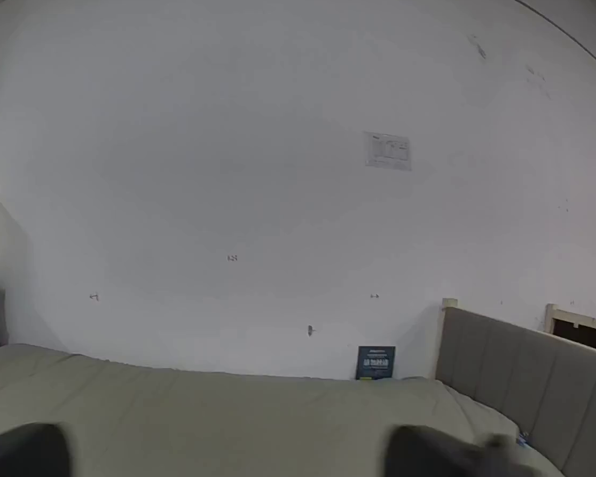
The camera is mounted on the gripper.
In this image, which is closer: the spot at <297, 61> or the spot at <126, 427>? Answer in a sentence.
The spot at <126, 427> is nearer the lens.

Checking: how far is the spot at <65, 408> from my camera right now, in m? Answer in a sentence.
That's 0.58 m.

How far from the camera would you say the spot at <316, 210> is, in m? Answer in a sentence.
I'd say 1.28 m.

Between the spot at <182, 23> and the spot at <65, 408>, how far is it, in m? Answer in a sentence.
It's about 1.81 m.

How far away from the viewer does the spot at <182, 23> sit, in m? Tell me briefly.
Depth: 1.30 m.

